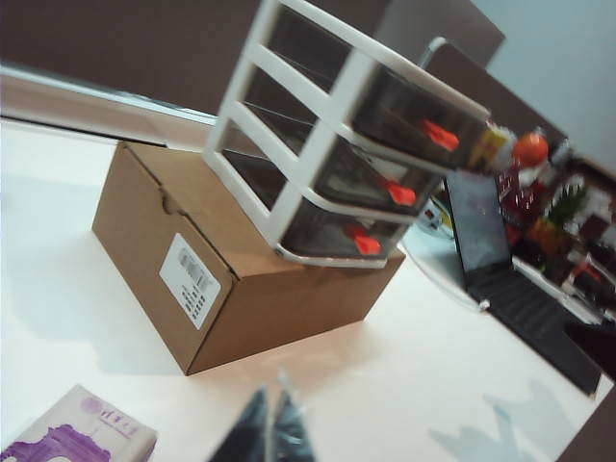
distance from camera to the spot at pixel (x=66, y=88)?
~593 mm
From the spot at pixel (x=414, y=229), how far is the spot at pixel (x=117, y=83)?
~578 mm
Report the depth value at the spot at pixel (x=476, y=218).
~799 mm
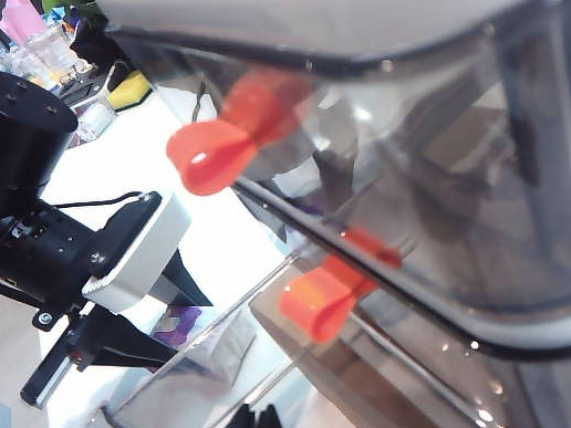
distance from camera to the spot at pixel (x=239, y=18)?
~66 mm
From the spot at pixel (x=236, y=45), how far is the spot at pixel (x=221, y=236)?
~423 mm
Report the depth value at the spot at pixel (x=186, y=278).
~375 mm
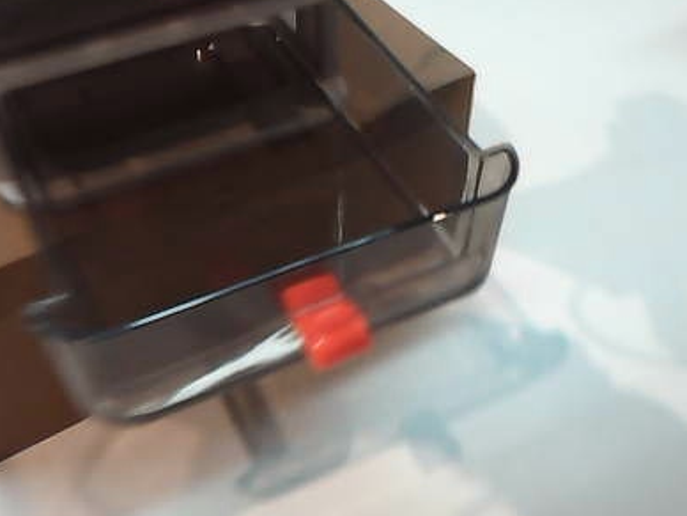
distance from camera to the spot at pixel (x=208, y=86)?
~299 mm
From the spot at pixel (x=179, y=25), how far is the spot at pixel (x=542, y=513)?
~213 mm
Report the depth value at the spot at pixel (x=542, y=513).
~295 mm
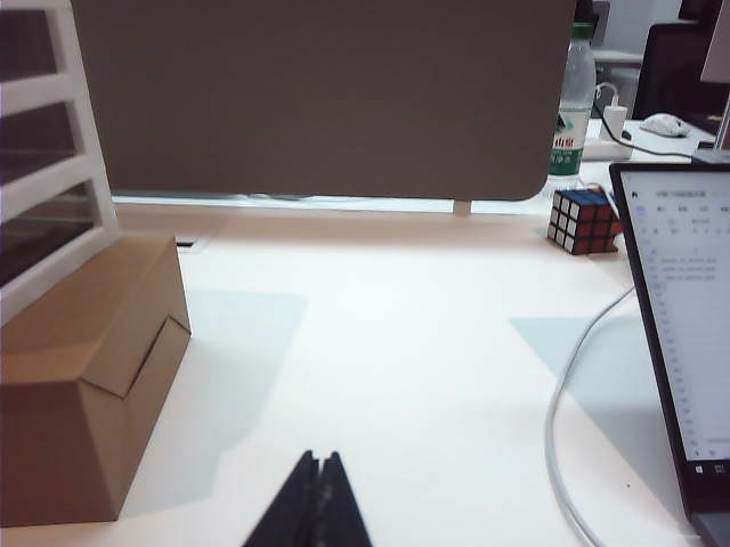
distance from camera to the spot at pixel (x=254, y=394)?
~362 mm
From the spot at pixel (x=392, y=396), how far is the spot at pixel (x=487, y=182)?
~379 mm
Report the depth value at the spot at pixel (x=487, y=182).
~657 mm
